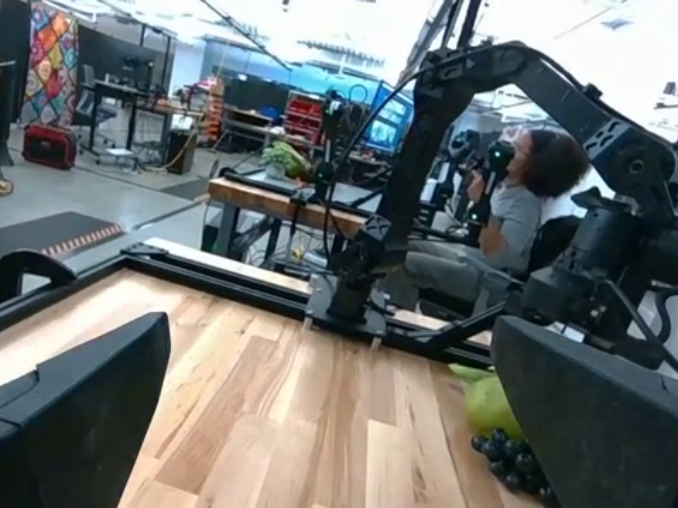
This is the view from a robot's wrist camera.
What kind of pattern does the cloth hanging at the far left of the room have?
It has a multicoloured patchwork-like pattern.

What is the depth value of the surface at column 106, row 137 in inches? No need to be exact.
216

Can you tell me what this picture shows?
A gripper's view over a wooden tabletop with some fruit at the right, a black robot arm mounted at the table's edge, and a seated person in a workshop behind it.

How far from the camera would you say the person seen at column 530, row 191 is in inches? No need to be exact.
67

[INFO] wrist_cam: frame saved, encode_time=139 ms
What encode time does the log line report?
The log line reports an encode time of 139 ms.

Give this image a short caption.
Robot arm at a workshop table

What's the as-the-crow-flies distance from the person seen at column 530, row 191 to the surface at column 564, row 402 in inches? No need to be exact.
69

